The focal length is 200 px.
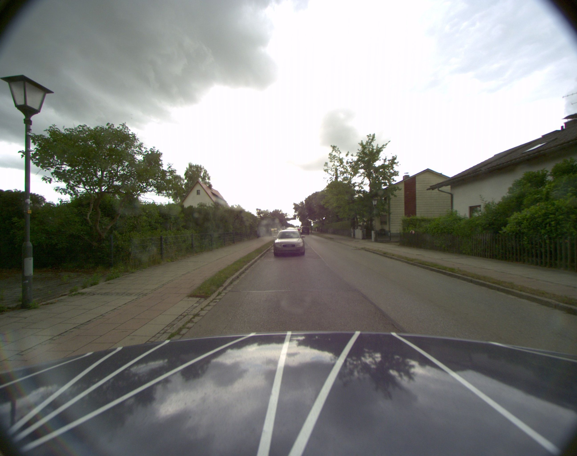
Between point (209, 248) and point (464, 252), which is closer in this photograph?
point (464, 252)

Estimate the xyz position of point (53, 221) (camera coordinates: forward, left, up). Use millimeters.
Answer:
(6126, 7140, 273)

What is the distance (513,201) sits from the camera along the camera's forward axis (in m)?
7.97

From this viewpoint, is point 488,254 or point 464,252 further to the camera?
point 464,252

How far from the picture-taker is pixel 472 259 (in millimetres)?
8817

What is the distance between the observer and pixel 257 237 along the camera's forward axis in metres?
29.1

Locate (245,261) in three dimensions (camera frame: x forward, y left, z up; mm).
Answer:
(9590, 2075, -1451)

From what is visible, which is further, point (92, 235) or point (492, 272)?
point (92, 235)

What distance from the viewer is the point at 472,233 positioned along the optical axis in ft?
29.4

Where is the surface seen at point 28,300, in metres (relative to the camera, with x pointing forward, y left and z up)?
(4.43, 5.71, -1.53)

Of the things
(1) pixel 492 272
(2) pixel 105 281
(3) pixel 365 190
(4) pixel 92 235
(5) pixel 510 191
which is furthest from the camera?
(3) pixel 365 190

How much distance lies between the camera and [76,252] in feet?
23.4

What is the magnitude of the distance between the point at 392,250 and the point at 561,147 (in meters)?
8.22

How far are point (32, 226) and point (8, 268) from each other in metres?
1.55

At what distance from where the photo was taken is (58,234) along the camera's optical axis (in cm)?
643

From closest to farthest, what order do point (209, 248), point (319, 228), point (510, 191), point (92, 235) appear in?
point (92, 235)
point (510, 191)
point (209, 248)
point (319, 228)

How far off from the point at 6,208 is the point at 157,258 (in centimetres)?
472

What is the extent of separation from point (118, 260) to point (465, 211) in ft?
66.4

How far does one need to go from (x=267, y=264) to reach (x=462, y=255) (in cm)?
918

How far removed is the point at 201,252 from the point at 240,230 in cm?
967

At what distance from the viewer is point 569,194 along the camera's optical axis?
6328 millimetres

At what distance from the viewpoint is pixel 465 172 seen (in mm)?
16386

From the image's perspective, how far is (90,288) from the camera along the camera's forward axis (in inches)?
199
